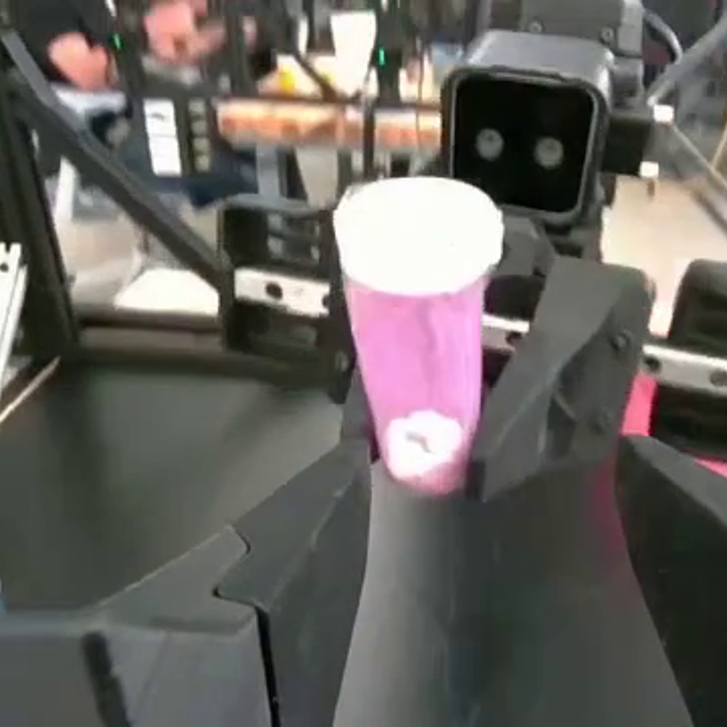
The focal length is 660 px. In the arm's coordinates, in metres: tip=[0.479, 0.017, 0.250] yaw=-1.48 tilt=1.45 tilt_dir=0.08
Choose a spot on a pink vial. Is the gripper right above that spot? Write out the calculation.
Pink vial: pixel (414, 384)
Where the gripper would land: below the image
Offset right in the image ≈ -0.016 m
Offset up in the image ≈ 0.012 m
Image right, in the arm's axes = (cos(yaw), sin(yaw)) = (cos(-1.48), sin(-1.48)) = (0.091, -0.996)
Image up, in the arm's axes = (-sin(yaw), cos(yaw)) = (0.996, 0.091)
Move = offset right · image right + offset up · image up = -0.016 · (0.091, -0.996) + 0.012 · (0.996, 0.091) = (0.010, 0.017) m
New position = tip + move = (0.479, 0.017) + (0.010, 0.017) = (0.489, 0.034) m
Distance to move = √(0.010² + 0.017²) = 0.01972 m
Lined up (within 0.02 m)? 0.01972 < 0.02, so yes
